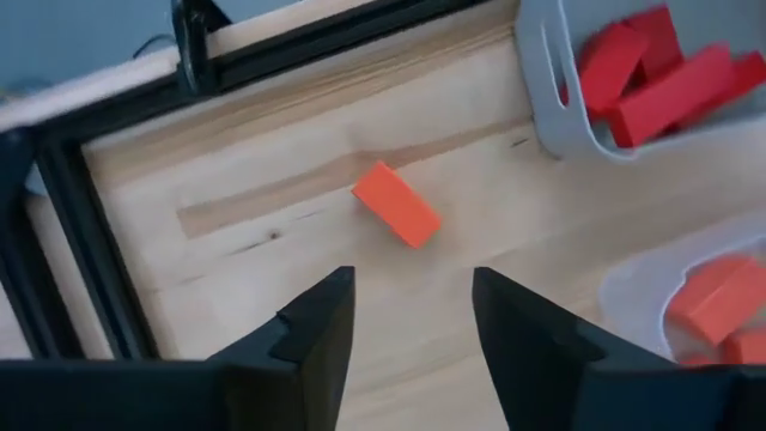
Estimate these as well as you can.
Question: The orange-red block @ column 381, row 190, length end to end?
Answer: 2.4 inches.

Question: The crimson block @ column 655, row 107, length end to end?
Answer: 3.5 inches.

Question: Determine whether the crimson block @ column 655, row 107 is narrower than 0.69 inches. (yes/no)
Answer: No.

